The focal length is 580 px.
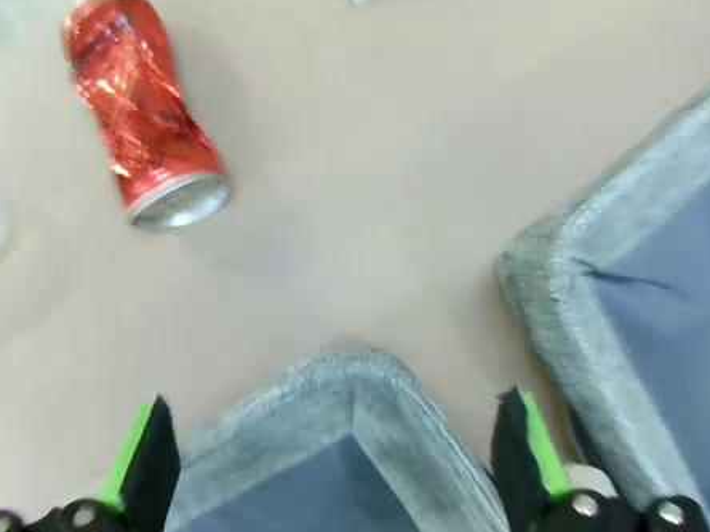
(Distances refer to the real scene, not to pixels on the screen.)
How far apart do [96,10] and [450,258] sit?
0.220 meters

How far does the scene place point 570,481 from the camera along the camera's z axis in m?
0.104

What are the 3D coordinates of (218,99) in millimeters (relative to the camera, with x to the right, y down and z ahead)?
(-73, -90, 298)

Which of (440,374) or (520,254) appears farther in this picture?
(440,374)

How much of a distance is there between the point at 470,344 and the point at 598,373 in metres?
0.095

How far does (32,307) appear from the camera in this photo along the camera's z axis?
11.70 inches

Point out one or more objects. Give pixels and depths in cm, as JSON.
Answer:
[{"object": "crushed red can", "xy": [143, 107], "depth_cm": 25.7}]

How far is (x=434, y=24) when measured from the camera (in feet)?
0.962

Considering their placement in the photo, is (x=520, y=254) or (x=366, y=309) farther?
(x=366, y=309)

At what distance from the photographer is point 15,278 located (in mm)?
299

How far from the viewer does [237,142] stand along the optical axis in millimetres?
296

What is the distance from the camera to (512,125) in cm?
28.6

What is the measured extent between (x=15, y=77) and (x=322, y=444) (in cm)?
29.0

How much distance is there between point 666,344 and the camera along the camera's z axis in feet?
0.862

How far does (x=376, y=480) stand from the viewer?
10.59 inches

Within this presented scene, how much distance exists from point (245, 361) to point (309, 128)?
124 mm

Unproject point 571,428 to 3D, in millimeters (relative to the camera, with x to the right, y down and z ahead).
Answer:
(106, 78, 261)
